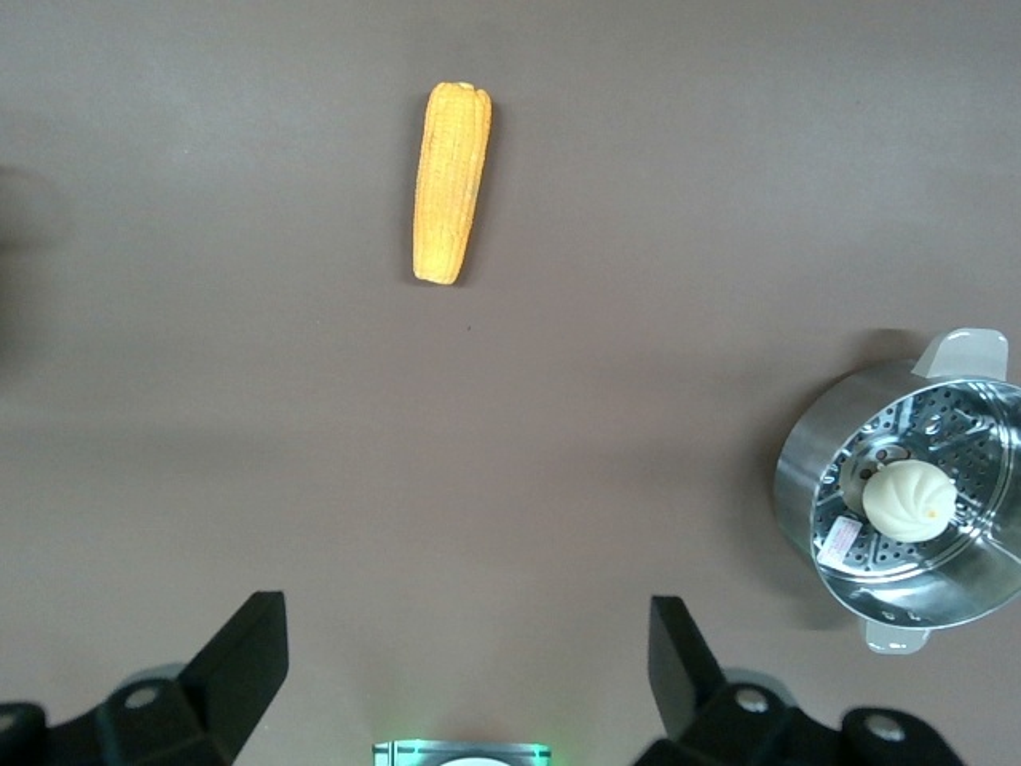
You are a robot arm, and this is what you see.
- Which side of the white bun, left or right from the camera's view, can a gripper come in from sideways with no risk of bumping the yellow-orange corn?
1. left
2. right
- 2
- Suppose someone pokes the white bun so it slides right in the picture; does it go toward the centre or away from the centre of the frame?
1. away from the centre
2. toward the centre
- 1
